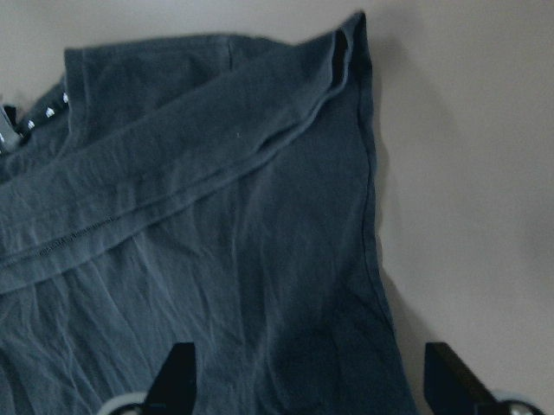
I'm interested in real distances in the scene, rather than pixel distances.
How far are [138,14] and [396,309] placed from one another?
297mm

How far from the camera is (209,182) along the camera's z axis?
26.6 centimetres

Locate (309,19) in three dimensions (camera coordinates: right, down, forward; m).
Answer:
(0.021, -0.125, 0.267)

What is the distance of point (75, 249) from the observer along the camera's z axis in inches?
11.76

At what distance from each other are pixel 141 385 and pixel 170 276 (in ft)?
0.28

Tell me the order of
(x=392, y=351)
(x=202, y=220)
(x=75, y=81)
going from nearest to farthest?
1. (x=392, y=351)
2. (x=202, y=220)
3. (x=75, y=81)

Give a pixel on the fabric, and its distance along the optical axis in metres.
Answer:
(217, 225), 0.266 metres

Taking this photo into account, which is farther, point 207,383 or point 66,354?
point 66,354

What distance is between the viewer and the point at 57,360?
306 mm

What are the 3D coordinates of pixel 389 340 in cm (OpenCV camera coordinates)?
(6.4, 7.7, 23.0)

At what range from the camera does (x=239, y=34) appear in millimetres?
278

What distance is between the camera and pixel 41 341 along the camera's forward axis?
0.31 metres

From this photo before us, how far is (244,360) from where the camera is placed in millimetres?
246

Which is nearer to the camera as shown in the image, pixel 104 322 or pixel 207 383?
pixel 207 383

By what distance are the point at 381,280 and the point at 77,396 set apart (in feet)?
0.79

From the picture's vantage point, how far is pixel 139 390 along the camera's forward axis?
0.28 meters

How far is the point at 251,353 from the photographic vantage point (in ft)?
0.80

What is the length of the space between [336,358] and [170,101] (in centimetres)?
20.3
